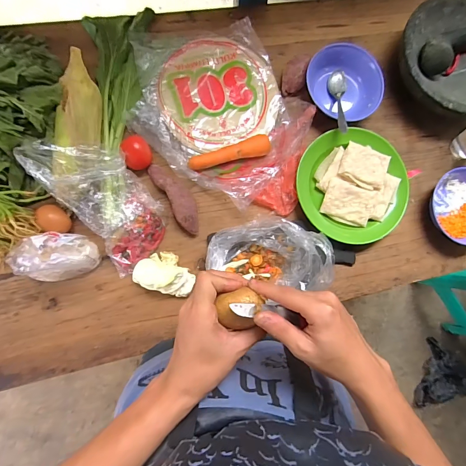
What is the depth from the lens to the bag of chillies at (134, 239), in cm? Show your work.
Opposite edges: (154, 199), (118, 271)
Actual span across the view ≈ 13.2 cm
Apparent span = sqrt((154 - 118)^2 + (271 - 199)^2) = 80 px
Focal length ≈ 320 px
Distance from the camera = focal length * actual span / apparent span = 320 * 13.2 / 80 = 52.8 cm
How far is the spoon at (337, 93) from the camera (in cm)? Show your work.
Opposite edges: (339, 70), (341, 132)
Actual span across the view ≈ 11.5 cm
Apparent span = sqrt((341 - 339)^2 + (132 - 70)^2) = 62 px
Distance from the camera = focal length * actual span / apparent span = 320 * 11.5 / 62 = 59.4 cm
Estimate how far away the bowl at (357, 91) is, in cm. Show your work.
Opposite edges: (347, 43), (347, 122)
Actual span across the view ≈ 15.4 cm
Apparent span = 122 - 43 = 79 px
Distance from the camera = focal length * actual span / apparent span = 320 * 15.4 / 79 = 62.4 cm
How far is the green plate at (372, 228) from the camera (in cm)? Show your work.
Opposite edges: (352, 127), (352, 244)
Actual span across the view ≈ 21.7 cm
Apparent span = 244 - 127 = 117 px
Distance from the camera = focal length * actual span / apparent span = 320 * 21.7 / 117 = 59.4 cm
